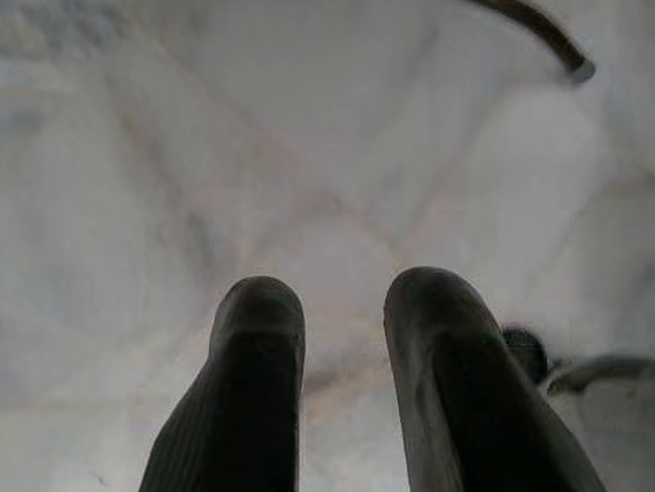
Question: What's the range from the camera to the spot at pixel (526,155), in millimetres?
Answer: 652

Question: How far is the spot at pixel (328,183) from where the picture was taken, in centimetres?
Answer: 66.1

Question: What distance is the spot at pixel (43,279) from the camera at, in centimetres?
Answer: 67.4

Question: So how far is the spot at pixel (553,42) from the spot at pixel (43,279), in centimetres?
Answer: 63.8

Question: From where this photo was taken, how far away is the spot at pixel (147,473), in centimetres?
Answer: 6.3

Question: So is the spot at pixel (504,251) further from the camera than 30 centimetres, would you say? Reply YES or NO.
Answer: YES

